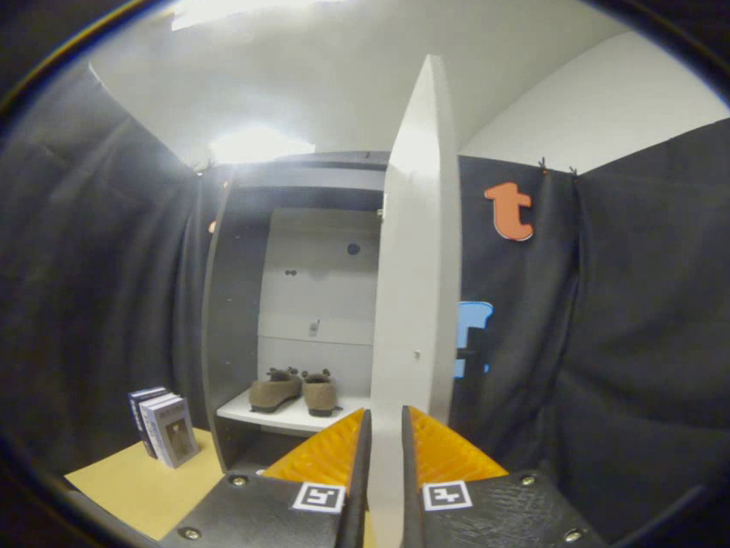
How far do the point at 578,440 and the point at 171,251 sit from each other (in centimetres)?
183.5

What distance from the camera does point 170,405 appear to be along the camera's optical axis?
0.58 m

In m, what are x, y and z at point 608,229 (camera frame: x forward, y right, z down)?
(0.751, 0.888, -0.221)

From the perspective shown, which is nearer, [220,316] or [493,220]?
[220,316]

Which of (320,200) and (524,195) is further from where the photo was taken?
(524,195)

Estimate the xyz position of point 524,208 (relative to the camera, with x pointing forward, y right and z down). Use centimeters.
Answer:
(99.7, 63.9, -32.2)

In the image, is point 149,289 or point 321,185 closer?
point 321,185

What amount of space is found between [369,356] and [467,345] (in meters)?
0.41

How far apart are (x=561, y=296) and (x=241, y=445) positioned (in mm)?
1224

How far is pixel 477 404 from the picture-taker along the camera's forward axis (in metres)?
0.90

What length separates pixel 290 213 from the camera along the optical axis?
0.86 m

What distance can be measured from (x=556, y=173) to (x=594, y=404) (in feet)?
3.61

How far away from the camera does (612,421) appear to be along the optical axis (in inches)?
20.28

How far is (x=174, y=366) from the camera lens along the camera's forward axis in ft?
3.09

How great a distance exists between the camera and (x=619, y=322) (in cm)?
63.6

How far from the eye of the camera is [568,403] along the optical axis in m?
0.74

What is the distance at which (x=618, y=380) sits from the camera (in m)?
0.56
